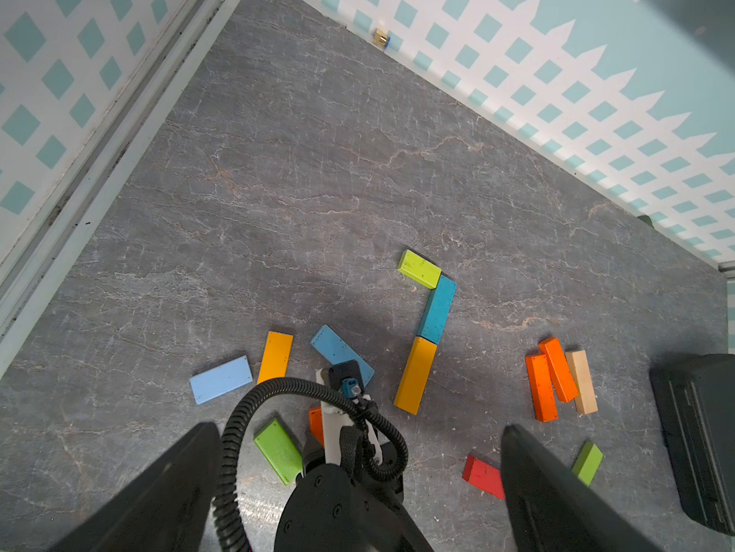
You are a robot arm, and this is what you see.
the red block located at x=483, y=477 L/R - right
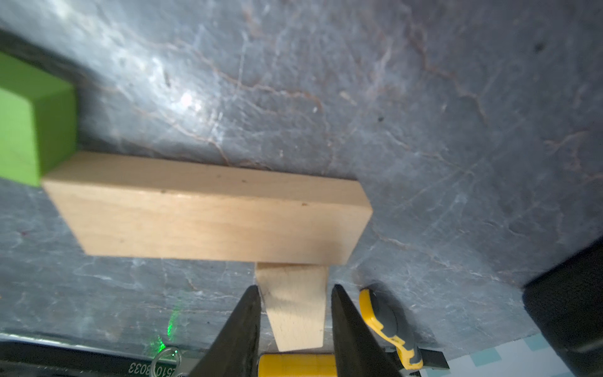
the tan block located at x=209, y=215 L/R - left
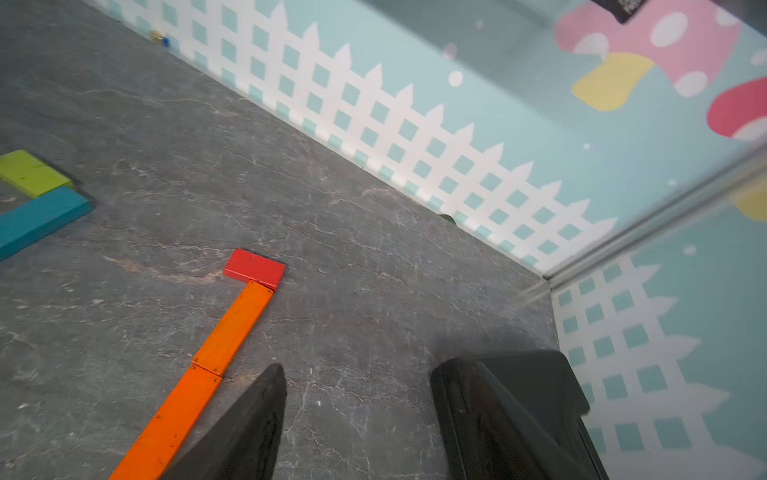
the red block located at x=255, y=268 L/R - left
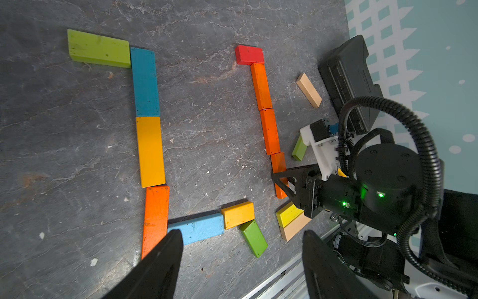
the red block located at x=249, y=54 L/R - right
